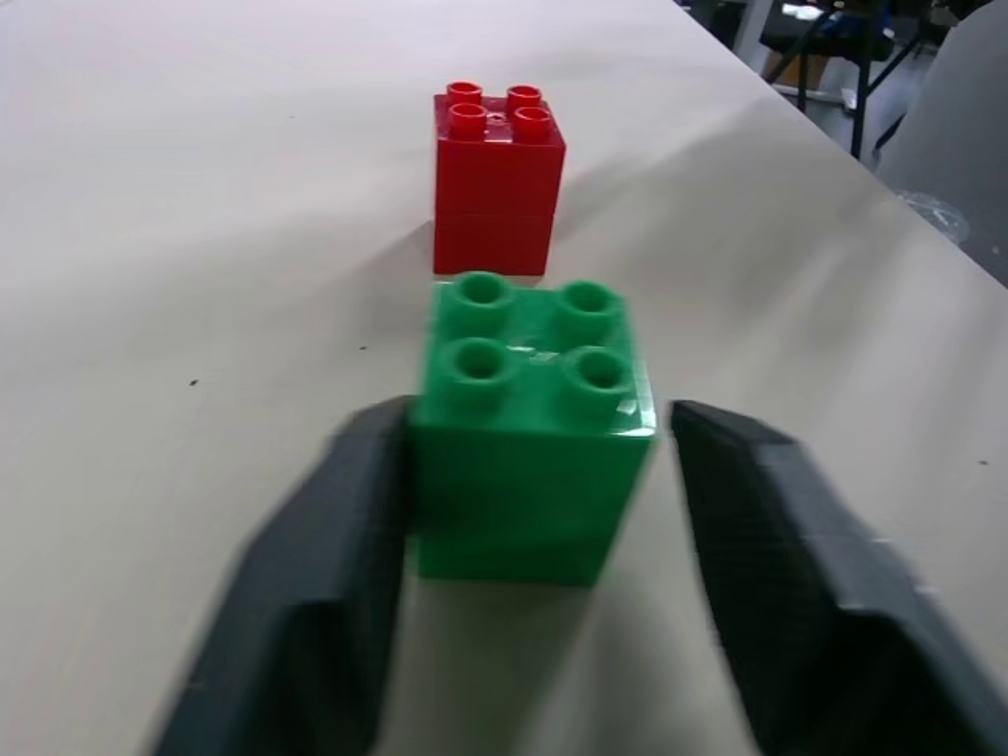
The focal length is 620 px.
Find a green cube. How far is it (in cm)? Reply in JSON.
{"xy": [533, 418], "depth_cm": 8.5}
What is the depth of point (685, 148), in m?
0.245
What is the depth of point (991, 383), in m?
0.149
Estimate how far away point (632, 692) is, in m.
0.090
